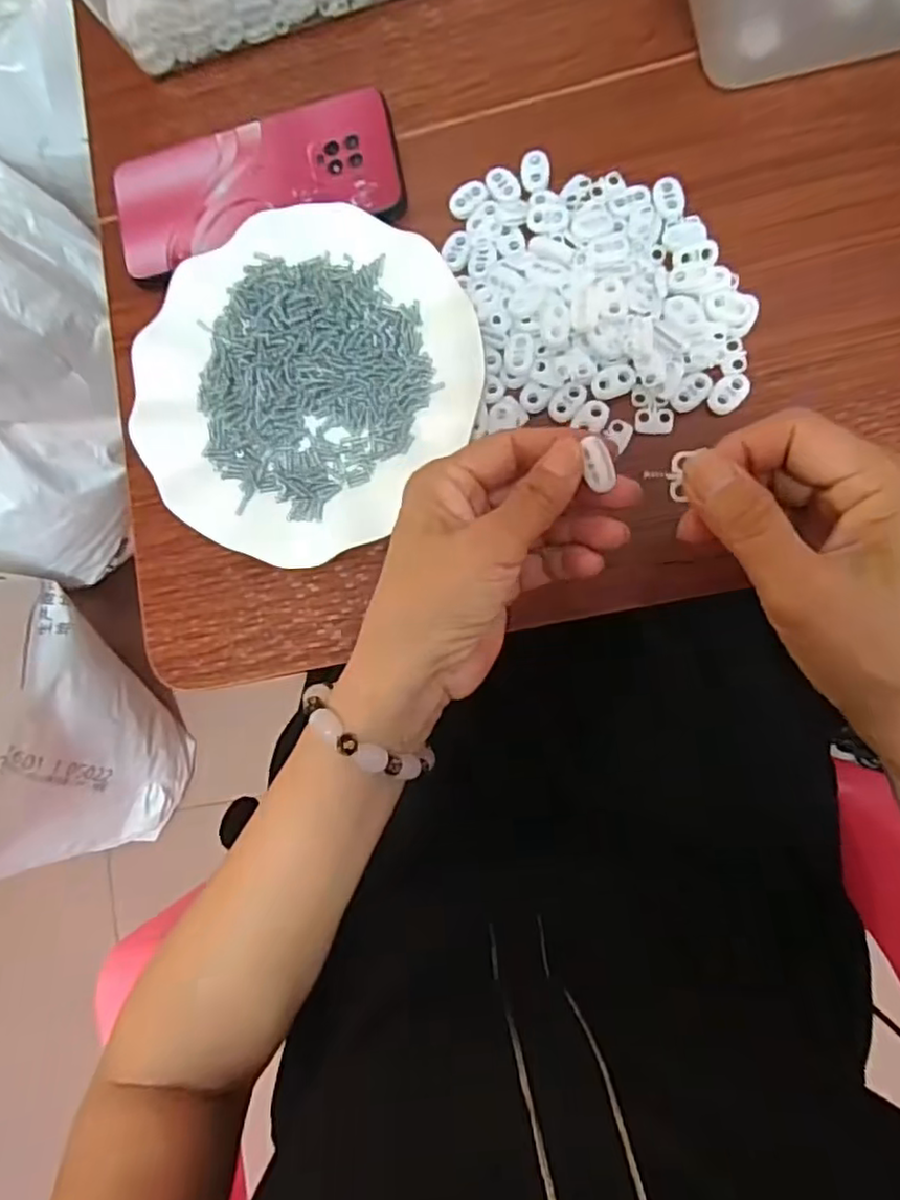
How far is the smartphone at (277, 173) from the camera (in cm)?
38.7
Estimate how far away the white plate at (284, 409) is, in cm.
36.5
